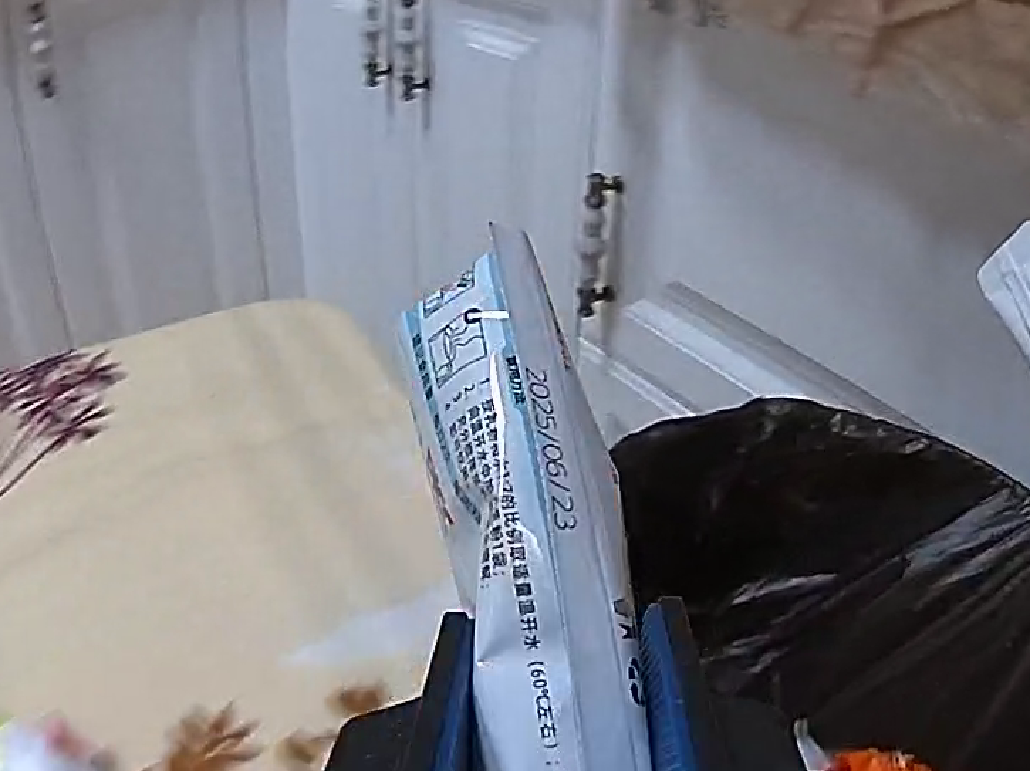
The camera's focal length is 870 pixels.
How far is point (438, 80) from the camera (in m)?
0.771
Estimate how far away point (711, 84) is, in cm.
53.2
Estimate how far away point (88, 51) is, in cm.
84.1
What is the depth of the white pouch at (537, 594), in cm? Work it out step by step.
True size ≈ 2.0 cm
Endpoints: (471, 603), (628, 584)
Size in the image = sqrt((628 - 471)^2 + (603 - 584)^2) = 158 px
Depth = focal length * true size / size in the image = 870 * 2.0 / 158 = 11.0 cm
